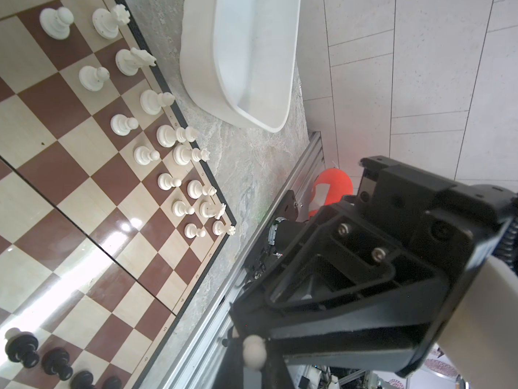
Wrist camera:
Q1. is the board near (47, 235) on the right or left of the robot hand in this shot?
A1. left

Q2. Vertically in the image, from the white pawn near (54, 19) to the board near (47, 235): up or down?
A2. down

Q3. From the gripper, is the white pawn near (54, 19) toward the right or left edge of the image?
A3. left

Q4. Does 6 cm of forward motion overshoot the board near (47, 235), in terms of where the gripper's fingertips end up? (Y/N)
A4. N

